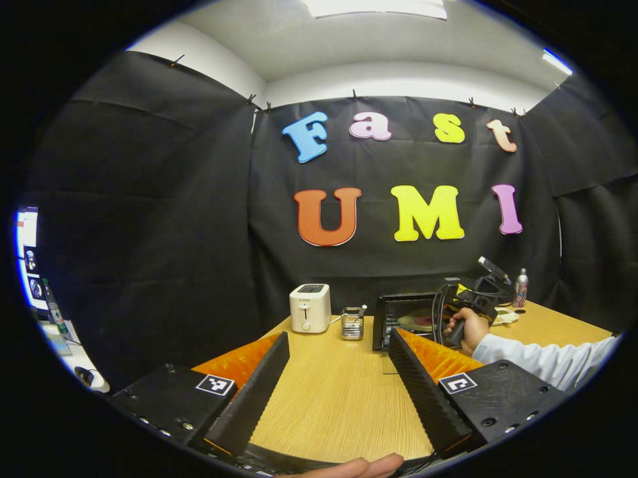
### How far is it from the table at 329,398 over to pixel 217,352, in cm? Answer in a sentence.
Measured point to point, the table at 329,398 and pixel 217,352 are 66.0 cm apart.

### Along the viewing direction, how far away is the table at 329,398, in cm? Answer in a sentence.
Along the camera's viewing axis, the table at 329,398 is 31.0 cm out.

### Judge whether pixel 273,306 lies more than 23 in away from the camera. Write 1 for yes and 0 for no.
1

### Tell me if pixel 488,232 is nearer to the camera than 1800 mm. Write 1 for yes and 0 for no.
1

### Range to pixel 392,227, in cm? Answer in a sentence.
The range from the camera to pixel 392,227 is 92.0 cm.

